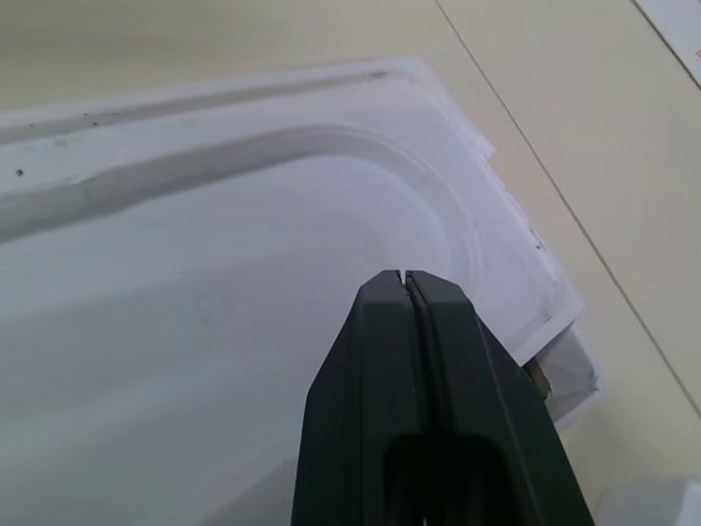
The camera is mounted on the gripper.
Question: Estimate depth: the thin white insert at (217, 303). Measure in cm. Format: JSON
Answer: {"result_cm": 10.0}

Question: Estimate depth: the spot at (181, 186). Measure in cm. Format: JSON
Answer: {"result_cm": 11.0}

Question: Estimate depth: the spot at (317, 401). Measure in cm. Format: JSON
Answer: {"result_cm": 6.6}

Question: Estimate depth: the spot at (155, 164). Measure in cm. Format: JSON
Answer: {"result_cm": 10.8}

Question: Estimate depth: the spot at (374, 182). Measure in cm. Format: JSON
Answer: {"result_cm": 13.6}

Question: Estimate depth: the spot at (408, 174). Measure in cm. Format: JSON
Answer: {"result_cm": 14.1}

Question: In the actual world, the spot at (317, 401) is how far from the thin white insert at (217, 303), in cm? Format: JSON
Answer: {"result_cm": 4.2}

